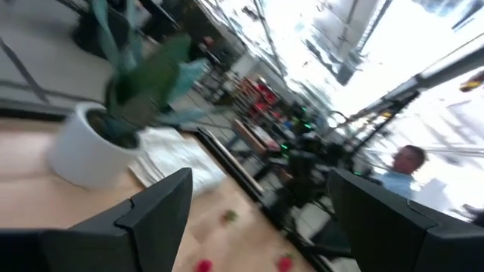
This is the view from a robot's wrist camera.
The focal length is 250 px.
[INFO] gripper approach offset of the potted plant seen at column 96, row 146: 17.5 centimetres
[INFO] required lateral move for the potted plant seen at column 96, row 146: Left
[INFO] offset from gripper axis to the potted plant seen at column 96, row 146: Left 18.8 centimetres, down 5.5 centimetres
